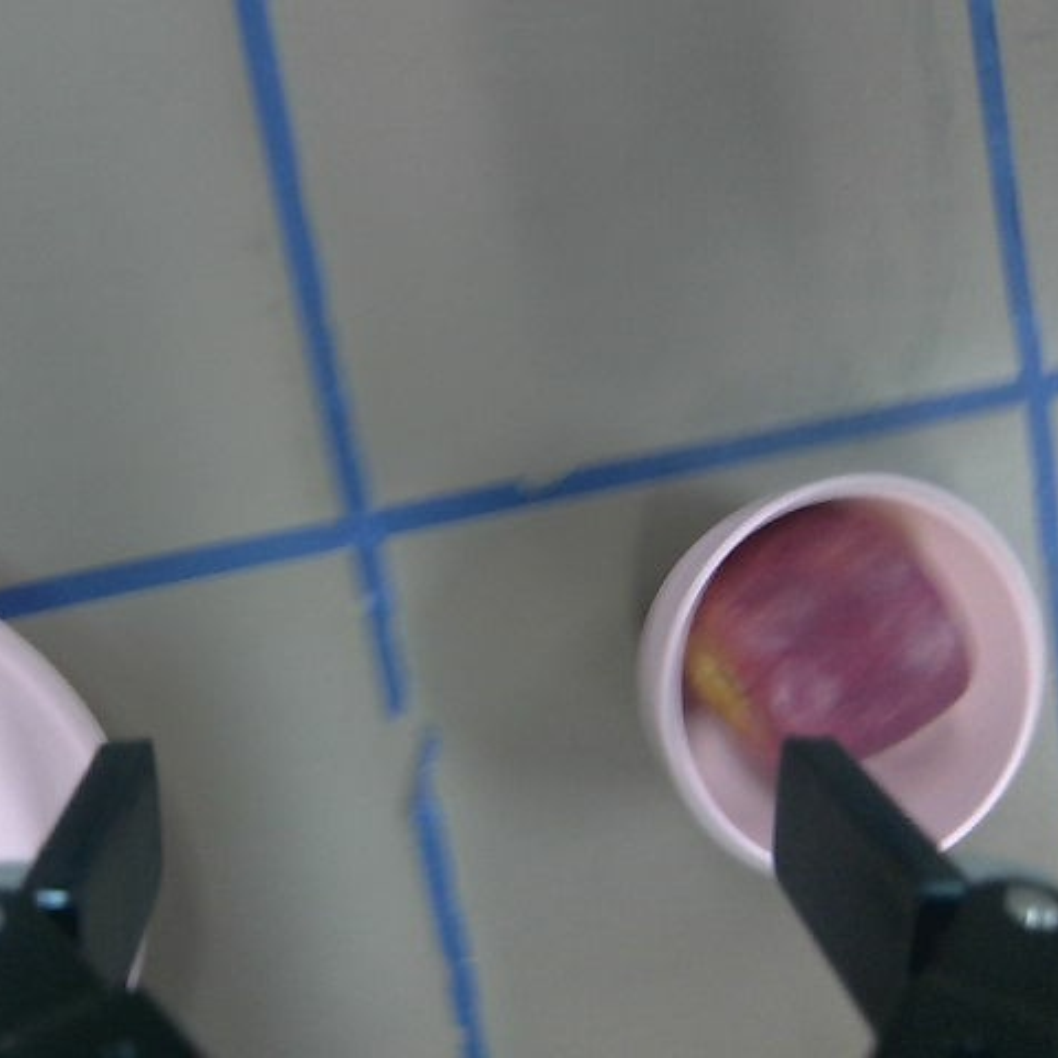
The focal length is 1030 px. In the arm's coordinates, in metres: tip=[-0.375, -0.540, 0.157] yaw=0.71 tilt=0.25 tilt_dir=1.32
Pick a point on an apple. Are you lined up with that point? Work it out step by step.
Apple: at (825, 633)
Going straight down, the gripper lands at: (333, 616)
Gap right in the picture ≈ 0.127 m
Gap up in the picture ≈ -0.001 m
Picture right, in the arm's axes = (cos(yaw), sin(yaw)) = (cos(0.71), sin(0.71)) = (0.758, 0.652)
Picture up, in the arm's axes = (-sin(yaw), cos(yaw)) = (-0.652, 0.758)
Move = gap right × picture right + gap up × picture up = 0.127 × (0.758, 0.652) + (-0.001) × (-0.652, 0.758) = (0.097, 0.082) m
Goal = tip + move = (-0.375, -0.540) + (0.097, 0.082) = (-0.278, -0.458) m
Distance to move = √(0.097² + 0.082²) = 0.127 m
Lined up (within 0.02 m)? 0.127 ≥ 0.02, so no
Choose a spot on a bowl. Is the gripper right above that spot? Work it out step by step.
Bowl: at (948, 772)
Going straight down, the gripper lands at: (333, 616)
Gap right in the picture ≈ 0.183 m
Gap up in the picture ≈ -0.049 m
Picture right, in the arm's axes = (cos(yaw), sin(yaw)) = (cos(0.71), sin(0.71)) = (0.758, 0.652)
Picture up, in the arm's axes = (-sin(yaw), cos(yaw)) = (-0.652, 0.758)
Move = gap right × picture right + gap up × picture up = 0.183 × (0.758, 0.652) + (-0.049) × (-0.652, 0.758) = (0.171, 0.082) m
Goal = tip + move = (-0.375, -0.540) + (0.171, 0.082) = (-0.204, -0.458) m
Distance to move = √(0.171² + 0.082²) = 0.190 m
Lined up (within 0.02 m)? 0.190 ≥ 0.02, so no
